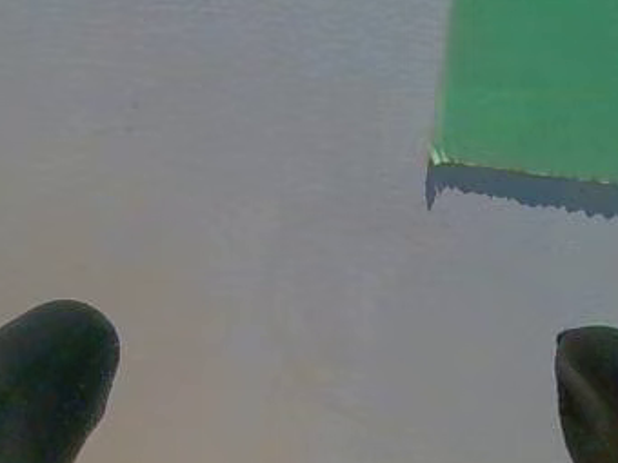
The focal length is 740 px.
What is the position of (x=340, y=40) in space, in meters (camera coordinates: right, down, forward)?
(0.010, -0.063, 0.250)

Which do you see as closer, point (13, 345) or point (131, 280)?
point (13, 345)

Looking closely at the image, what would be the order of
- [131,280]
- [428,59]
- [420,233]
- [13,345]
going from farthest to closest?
[131,280] > [420,233] > [428,59] > [13,345]

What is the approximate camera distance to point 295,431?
0.401 metres

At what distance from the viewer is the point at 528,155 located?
258 millimetres

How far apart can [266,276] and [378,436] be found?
0.383 ft

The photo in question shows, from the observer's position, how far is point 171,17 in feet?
0.846

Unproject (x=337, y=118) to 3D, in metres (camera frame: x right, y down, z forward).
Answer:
(0.010, -0.040, 0.270)

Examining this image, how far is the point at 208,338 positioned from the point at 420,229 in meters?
0.132

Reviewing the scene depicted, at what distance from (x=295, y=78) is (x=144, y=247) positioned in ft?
0.389

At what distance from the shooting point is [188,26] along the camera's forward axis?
0.259 m

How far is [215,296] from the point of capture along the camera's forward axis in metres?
0.346

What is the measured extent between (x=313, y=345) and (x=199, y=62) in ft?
0.489

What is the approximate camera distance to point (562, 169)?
260 millimetres

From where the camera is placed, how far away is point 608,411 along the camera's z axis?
3.56 inches

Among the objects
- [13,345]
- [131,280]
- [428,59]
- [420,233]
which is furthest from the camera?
[131,280]

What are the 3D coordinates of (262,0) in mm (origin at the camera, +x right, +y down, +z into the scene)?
(-15, -75, 247)

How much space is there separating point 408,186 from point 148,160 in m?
0.106

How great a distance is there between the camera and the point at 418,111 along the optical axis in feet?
0.851

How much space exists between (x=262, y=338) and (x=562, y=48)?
19.2cm

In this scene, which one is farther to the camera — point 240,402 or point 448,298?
point 240,402

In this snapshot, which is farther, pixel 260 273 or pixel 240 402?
pixel 240 402

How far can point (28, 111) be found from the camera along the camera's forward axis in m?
0.299
